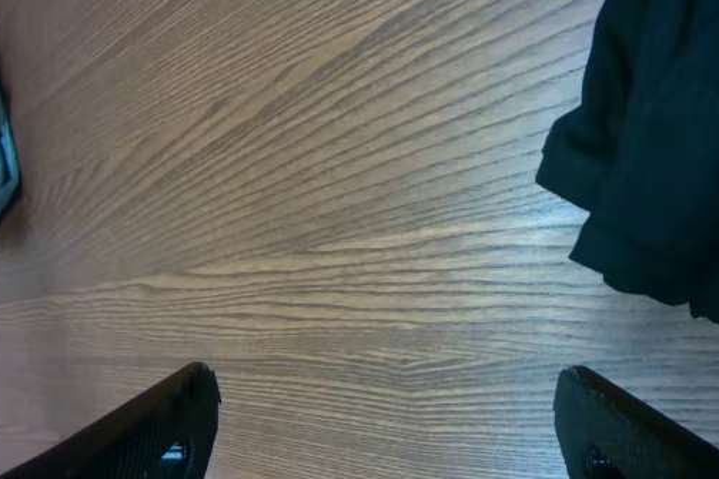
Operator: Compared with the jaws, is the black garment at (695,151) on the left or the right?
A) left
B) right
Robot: B
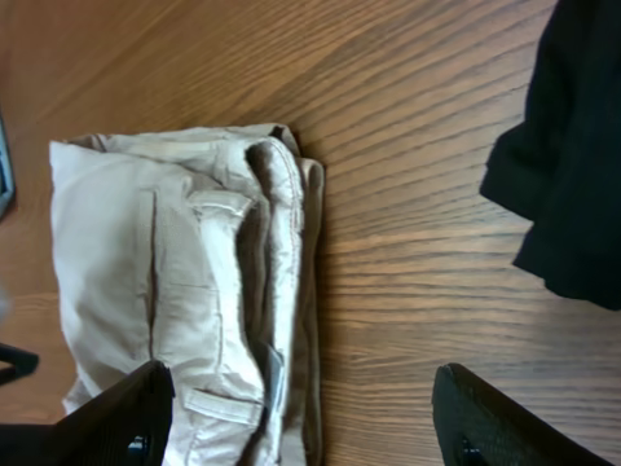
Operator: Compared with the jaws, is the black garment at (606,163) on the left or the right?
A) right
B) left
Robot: A
